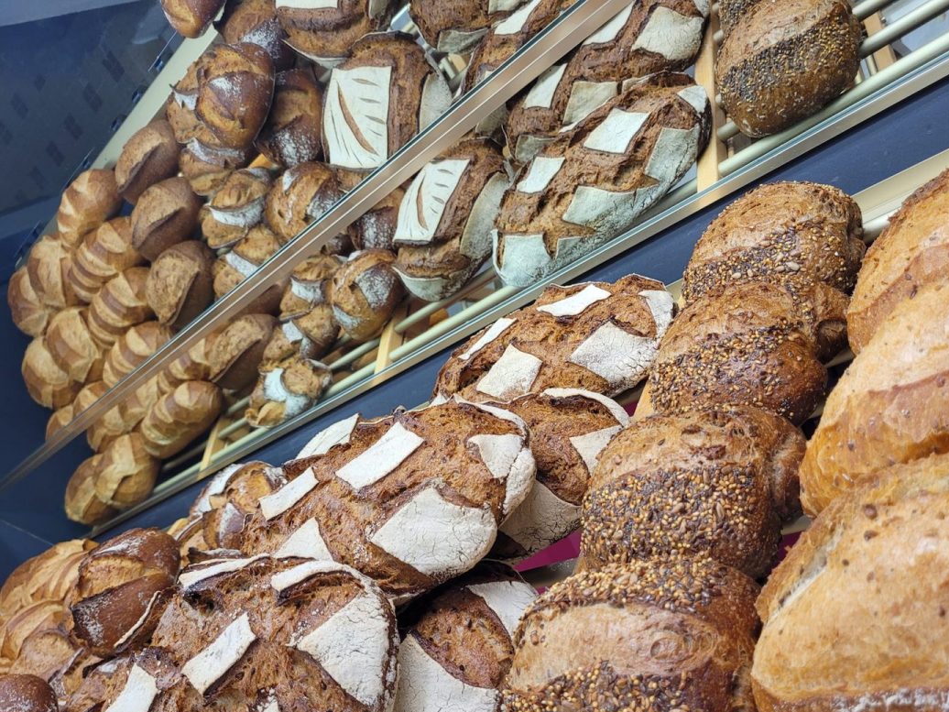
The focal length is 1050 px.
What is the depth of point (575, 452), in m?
0.87
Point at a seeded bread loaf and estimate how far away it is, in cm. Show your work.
Pixel: (638, 678)
Edge pixels: (509, 711), (753, 645)
Apparent span = sqrt((753 - 509)**2 + (711 - 645)**2) = 253 px
Physical span ~ 15.0 cm
Depth = focal length * physical span / apparent span = 1050 * 15.0 / 253 = 62.3 cm
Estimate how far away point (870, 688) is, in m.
0.51
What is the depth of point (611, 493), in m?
0.74
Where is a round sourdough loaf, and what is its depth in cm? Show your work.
Pixel: (402, 496)
Edge pixels: (242, 544), (532, 458)
Apparent span = sqrt((532 - 242)**2 + (544 - 458)**2) = 302 px
Physical span ~ 23.0 cm
Depth = focal length * physical span / apparent span = 1050 * 23.0 / 302 = 80.0 cm
